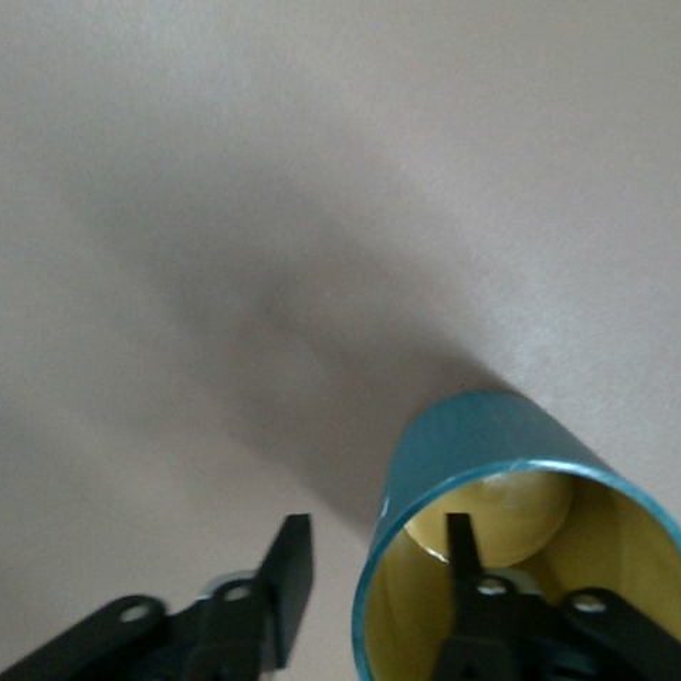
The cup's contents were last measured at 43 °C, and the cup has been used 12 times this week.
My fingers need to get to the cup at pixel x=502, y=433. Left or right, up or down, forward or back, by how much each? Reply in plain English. To bring the fingertips to the cup at pixel x=502, y=433, the gripper must move 3.5 cm right, 3.7 cm up and 1.3 cm back.
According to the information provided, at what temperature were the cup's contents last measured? 43 °C
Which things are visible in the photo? A cup, two black gripper fingers and a plain pale surface
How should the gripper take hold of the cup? Grasp it gently by its wall, with one finger inside the rim and one outside
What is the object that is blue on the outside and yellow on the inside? A cup
